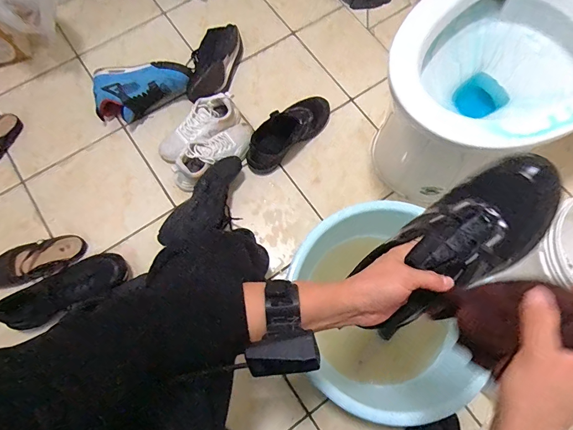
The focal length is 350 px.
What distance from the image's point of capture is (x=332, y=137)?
40.74 inches

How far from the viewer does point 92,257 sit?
2.942 feet

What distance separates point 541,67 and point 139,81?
3.219 feet

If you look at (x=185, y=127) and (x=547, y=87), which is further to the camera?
(x=185, y=127)

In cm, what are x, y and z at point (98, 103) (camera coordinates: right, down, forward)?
(-54.6, -32.3, 102.3)

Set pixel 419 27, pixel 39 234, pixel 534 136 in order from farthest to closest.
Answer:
pixel 39 234, pixel 419 27, pixel 534 136

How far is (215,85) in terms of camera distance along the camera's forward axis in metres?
1.04

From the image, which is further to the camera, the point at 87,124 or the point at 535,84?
the point at 87,124

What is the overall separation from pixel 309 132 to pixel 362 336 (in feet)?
1.83

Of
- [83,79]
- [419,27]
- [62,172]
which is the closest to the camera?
[419,27]

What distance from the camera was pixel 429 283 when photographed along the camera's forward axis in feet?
1.20

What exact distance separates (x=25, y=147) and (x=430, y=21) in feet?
3.55

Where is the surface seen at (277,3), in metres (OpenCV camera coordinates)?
(-0.031, -0.700, 1.169)

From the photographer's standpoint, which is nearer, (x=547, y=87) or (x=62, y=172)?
(x=547, y=87)

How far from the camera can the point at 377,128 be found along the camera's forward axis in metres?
1.05

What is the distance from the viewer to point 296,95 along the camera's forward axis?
3.574ft

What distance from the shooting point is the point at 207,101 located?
3.153ft

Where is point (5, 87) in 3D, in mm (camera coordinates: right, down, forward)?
(-868, -395, 1090)

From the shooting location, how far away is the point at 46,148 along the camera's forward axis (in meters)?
1.01

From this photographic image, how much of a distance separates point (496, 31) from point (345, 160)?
17.80 inches

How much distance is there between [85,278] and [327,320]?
0.71m

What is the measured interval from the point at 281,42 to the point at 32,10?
692mm

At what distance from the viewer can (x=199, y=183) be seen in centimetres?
89.2
